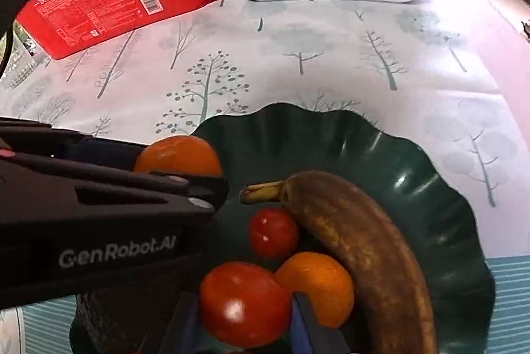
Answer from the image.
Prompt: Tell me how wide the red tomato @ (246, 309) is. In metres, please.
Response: 0.033

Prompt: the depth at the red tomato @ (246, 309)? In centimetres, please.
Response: 10.6

